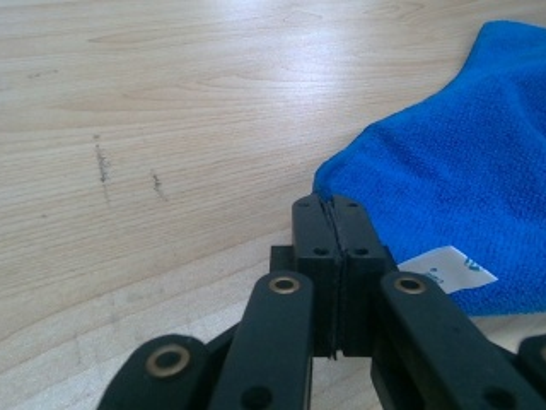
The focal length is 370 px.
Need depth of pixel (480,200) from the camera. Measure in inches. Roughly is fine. It's roughly 6 inches from the lens.
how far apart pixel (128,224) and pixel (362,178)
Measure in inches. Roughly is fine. Close to 4 inches.
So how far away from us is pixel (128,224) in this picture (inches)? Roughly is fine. 6 inches, roughly.
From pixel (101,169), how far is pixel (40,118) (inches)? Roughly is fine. Looks like 2 inches.
